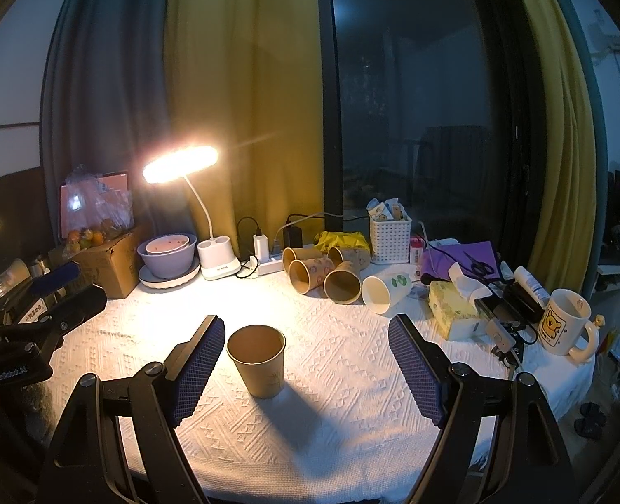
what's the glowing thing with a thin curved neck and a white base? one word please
lamp

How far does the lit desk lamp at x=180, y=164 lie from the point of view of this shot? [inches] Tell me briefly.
Looking through the camera, the lit desk lamp at x=180, y=164 is about 16.7 inches away.

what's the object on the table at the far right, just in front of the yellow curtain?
a white mug

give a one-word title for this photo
tabletop

